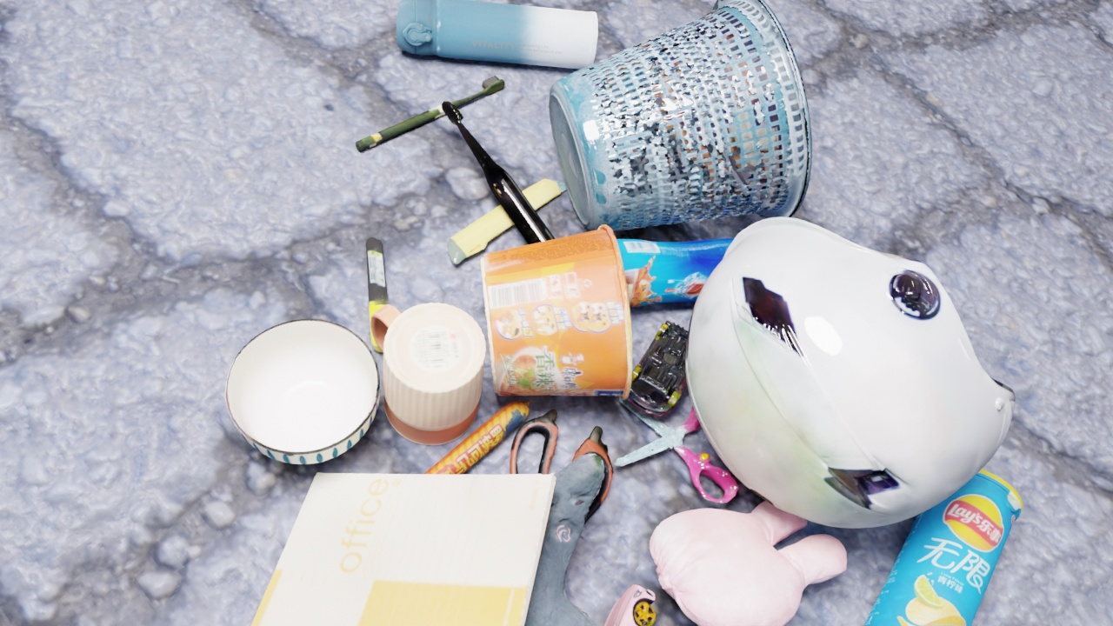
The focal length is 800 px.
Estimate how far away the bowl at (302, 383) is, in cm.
64.4
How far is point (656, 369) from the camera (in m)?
0.712
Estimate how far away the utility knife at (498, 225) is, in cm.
79.6
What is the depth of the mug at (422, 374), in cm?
65.4
